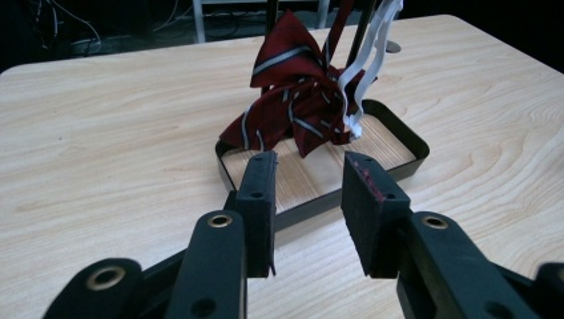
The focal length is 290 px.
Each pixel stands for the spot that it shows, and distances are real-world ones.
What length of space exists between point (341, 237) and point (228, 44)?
0.34 metres

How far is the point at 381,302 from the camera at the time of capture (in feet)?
0.71

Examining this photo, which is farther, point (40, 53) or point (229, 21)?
point (229, 21)

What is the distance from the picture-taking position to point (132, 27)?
1.41m

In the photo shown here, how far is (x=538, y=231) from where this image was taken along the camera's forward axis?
0.27 m

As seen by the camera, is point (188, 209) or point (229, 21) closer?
point (188, 209)

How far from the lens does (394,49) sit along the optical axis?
19.23 inches

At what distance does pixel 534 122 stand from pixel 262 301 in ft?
1.39

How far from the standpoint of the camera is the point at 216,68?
400 mm

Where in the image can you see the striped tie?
(293, 113)

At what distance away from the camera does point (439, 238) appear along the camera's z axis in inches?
2.46

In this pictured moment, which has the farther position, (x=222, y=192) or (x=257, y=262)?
(x=222, y=192)

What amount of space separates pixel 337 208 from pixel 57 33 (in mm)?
1713

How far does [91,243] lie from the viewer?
0.22 metres

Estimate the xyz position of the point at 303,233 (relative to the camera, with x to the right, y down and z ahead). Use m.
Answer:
(0.019, 0.063, 0.248)

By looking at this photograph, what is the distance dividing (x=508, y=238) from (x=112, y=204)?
356mm

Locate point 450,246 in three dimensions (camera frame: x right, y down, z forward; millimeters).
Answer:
(35, 18, 60)

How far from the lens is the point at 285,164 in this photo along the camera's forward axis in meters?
0.28

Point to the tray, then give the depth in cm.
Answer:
[399, 136], 32.0 cm
